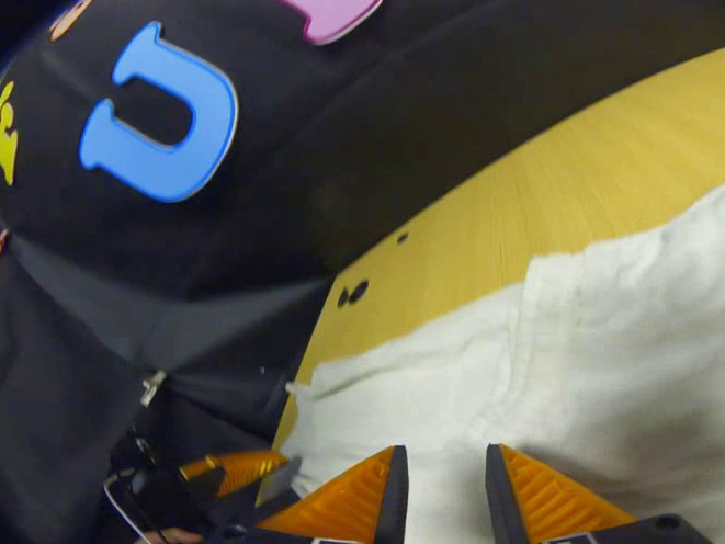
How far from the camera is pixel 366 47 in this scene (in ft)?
1.156

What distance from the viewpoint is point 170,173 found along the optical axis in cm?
45.4

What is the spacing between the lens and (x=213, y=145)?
0.435m

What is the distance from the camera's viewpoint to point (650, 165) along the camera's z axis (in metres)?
0.249

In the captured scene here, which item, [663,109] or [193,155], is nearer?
[663,109]

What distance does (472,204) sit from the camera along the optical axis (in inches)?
19.04

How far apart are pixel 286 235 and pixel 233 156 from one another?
0.188 meters

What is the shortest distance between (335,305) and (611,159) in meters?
0.545

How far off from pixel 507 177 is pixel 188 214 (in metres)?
0.500

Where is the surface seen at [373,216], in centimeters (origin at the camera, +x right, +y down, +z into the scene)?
(1.6, -10.5, 58.0)

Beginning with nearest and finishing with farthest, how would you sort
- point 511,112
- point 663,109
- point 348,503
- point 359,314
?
point 348,503
point 663,109
point 511,112
point 359,314

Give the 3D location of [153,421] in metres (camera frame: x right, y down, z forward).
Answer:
(-0.493, 0.354, 0.619)

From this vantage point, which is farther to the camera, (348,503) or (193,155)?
(193,155)

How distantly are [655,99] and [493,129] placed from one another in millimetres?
247

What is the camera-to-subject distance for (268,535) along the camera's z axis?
65 millimetres

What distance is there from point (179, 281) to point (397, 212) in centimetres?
45.4

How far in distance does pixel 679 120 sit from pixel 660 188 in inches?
5.44

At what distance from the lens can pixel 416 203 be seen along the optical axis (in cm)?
56.6

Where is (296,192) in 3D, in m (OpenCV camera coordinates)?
(-0.105, -0.139, 0.526)

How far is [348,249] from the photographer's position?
0.638 meters

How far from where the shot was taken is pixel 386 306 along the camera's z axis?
1.674 ft

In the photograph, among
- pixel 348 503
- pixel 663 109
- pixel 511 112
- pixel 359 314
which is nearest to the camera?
pixel 348 503
